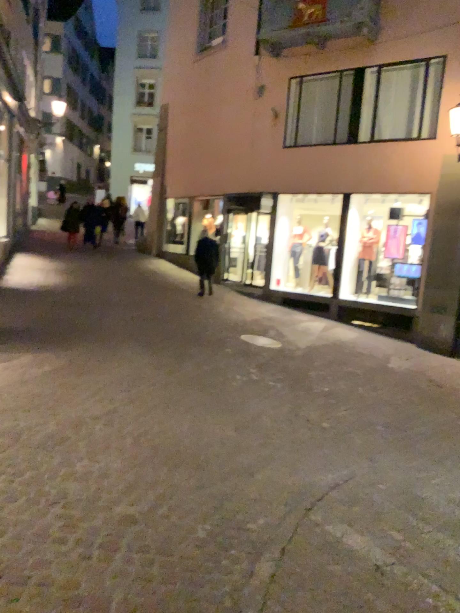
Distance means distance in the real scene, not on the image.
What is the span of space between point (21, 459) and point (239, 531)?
138cm

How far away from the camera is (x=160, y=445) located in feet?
12.1

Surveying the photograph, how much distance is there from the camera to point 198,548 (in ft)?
8.16

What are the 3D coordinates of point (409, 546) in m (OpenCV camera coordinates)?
(1.01, 1.38, 2.89)

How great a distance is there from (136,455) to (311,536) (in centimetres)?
127

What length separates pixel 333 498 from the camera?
3420 millimetres

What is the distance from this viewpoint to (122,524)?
2.57 meters

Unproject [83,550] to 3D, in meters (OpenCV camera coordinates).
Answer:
(-0.65, 1.12, 2.30)

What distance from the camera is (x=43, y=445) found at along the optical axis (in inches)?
132

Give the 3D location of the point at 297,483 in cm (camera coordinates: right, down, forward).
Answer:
(47, 127, 355)

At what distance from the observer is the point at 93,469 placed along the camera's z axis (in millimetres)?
3125

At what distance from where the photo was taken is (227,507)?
297 cm

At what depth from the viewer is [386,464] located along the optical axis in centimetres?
439

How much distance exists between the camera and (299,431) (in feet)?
15.5
